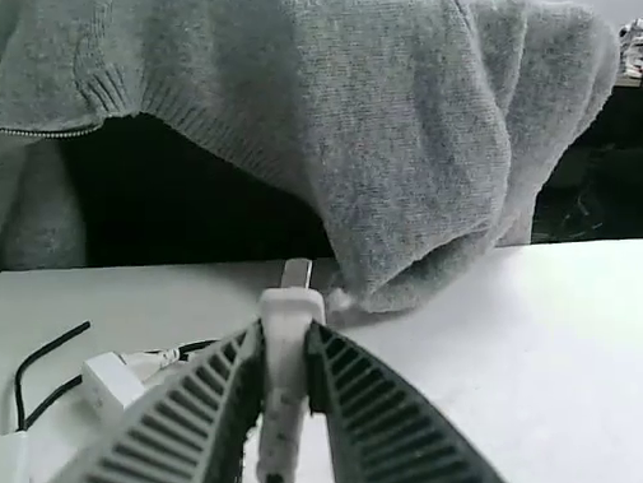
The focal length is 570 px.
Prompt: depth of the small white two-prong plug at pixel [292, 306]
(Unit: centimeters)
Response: 12.6 centimeters

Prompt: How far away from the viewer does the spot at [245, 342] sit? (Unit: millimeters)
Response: 117 millimeters

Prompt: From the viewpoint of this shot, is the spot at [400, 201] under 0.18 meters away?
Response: no

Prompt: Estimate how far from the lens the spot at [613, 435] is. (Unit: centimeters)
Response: 35.2 centimeters

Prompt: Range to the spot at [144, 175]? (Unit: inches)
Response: 19.3 inches

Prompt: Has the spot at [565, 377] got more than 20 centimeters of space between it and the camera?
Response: yes

